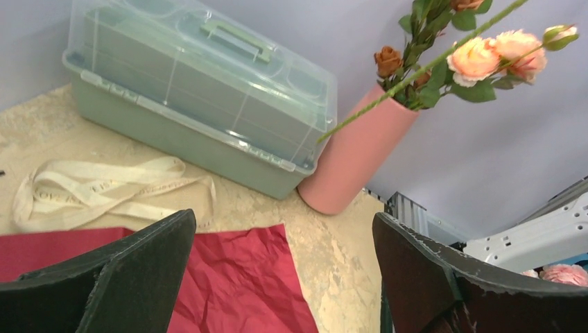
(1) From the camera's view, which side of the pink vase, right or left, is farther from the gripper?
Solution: right
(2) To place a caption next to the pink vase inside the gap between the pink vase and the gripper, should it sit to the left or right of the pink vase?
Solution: left
